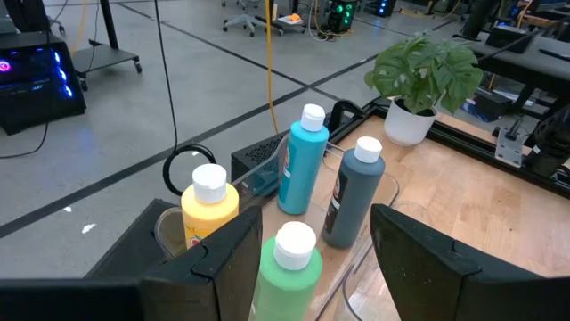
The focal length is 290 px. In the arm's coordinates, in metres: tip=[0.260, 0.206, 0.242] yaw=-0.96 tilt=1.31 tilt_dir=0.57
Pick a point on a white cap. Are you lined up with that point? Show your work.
White cap: pixel (296, 239)
Spot straight below the gripper: below the picture
Gap right in the picture ≈ 0.007 m
Gap up in the picture ≈ 0.051 m
Picture right, in the arm's axes = (cos(yaw), sin(yaw)) = (cos(-0.96), sin(-0.96)) = (0.574, -0.819)
Picture up, in the arm's axes = (-sin(yaw), cos(yaw)) = (0.819, 0.574)
Move = gap right · picture right + gap up · picture up = 0.007 · (0.574, -0.819) + 0.051 · (0.819, 0.574) = (0.046, 0.024) m
New position = tip + move = (0.260, 0.206) + (0.046, 0.024) = (0.306, 0.230) m
Distance to move = √(0.046² + 0.024²) = 0.052 m
Lined up (within 0.02 m)? 0.052 ≥ 0.02, so no
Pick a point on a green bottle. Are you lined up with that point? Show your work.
Green bottle: pixel (291, 259)
Spot straight below the gripper: below the picture
Gap right in the picture ≈ 0.005 m
Gap up in the picture ≈ 0.042 m
Picture right, in the arm's axes = (cos(yaw), sin(yaw)) = (cos(-0.96), sin(-0.96)) = (0.574, -0.819)
Picture up, in the arm's axes = (-sin(yaw), cos(yaw)) = (0.819, 0.574)
Move = gap right · picture right + gap up · picture up = 0.005 · (0.574, -0.819) + 0.042 · (0.819, 0.574) = (0.037, 0.020) m
New position = tip + move = (0.260, 0.206) + (0.037, 0.020) = (0.297, 0.226) m
Distance to move = √(0.037² + 0.020²) = 0.042 m
Lined up (within 0.02 m)? 0.042 ≥ 0.02, so no
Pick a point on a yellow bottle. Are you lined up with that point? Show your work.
Yellow bottle: pixel (210, 199)
Spot straight below the gripper: below the picture
Gap right in the picture ≈ -0.060 m
Gap up in the picture ≈ 0.096 m
Picture right, in the arm's axes = (cos(yaw), sin(yaw)) = (cos(-0.96), sin(-0.96)) = (0.574, -0.819)
Picture up, in the arm's axes = (-sin(yaw), cos(yaw)) = (0.819, 0.574)
Move = gap right · picture right + gap up · picture up = -0.060 · (0.574, -0.819) + 0.096 · (0.819, 0.574) = (0.044, 0.104) m
New position = tip + move = (0.260, 0.206) + (0.044, 0.104) = (0.304, 0.310) m
Distance to move = √(0.044² + 0.104²) = 0.113 m
Lined up (within 0.02 m)? 0.113 ≥ 0.02, so no
